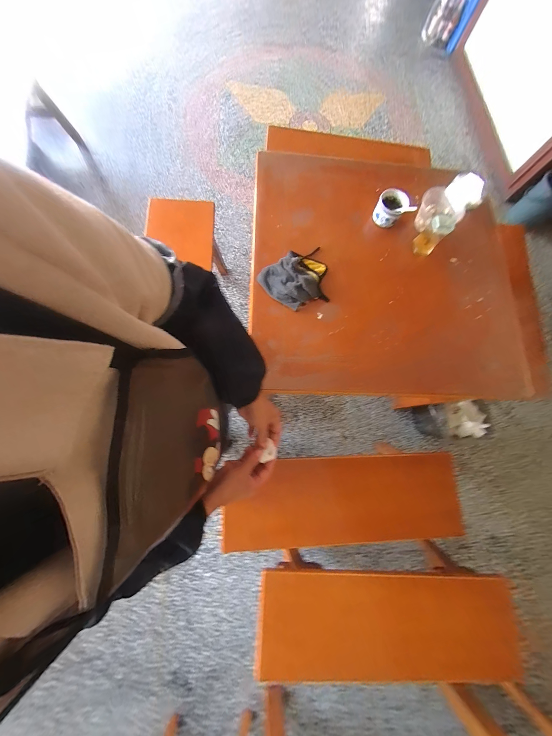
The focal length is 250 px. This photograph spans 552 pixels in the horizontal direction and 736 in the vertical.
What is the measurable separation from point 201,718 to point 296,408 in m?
1.31

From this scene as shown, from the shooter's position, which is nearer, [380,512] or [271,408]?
[271,408]

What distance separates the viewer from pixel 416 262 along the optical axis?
0.87 meters

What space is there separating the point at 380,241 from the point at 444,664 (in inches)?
52.76

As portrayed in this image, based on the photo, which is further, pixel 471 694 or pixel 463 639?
pixel 471 694

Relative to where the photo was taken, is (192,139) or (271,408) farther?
(192,139)

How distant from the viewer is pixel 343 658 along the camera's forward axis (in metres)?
0.79

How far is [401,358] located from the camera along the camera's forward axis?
29.61 inches

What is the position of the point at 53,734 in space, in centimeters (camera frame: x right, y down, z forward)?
(-87.1, 143.1, 98.1)

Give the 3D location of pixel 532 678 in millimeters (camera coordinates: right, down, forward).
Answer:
(1120, 1358, 1098)

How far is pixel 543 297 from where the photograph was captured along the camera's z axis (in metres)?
1.68

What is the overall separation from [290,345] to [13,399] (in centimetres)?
65.1

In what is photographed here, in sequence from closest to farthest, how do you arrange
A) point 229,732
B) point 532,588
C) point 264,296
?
1. point 264,296
2. point 229,732
3. point 532,588

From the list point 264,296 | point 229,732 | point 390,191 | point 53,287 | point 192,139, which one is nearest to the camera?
point 53,287

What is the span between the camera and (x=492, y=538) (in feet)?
4.23

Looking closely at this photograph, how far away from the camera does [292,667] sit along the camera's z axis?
80.8cm

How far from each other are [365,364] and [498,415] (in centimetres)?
128.7

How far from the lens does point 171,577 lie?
113.4 centimetres

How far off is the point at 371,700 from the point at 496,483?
114.6 centimetres

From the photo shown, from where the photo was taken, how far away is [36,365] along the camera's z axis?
0.414ft

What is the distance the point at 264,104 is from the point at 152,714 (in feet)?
12.05

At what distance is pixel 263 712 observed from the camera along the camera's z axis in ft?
3.35

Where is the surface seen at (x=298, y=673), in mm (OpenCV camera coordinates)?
(72, 967, 795)
